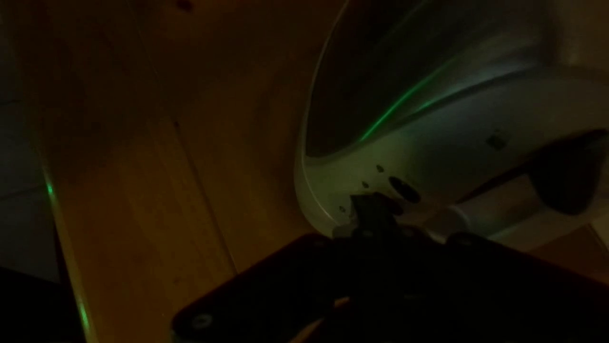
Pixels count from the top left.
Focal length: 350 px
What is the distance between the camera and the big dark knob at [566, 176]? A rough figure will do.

The big dark knob at [566, 176] has a depth from the camera of 12cm.

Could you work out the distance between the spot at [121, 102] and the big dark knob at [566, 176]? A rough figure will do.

The Euclidean distance from the spot at [121, 102] to the big dark knob at [566, 176] measures 26cm.

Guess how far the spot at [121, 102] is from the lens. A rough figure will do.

The spot at [121, 102] sits 25cm from the camera.

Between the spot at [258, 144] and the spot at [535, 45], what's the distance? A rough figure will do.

The actual distance between the spot at [258, 144] and the spot at [535, 45] is close to 18cm.

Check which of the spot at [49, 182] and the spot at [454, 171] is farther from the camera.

As for the spot at [49, 182] and the spot at [454, 171], the farther away is the spot at [49, 182].

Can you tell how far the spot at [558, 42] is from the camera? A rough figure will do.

From where the picture was taken, the spot at [558, 42] is about 11cm away.

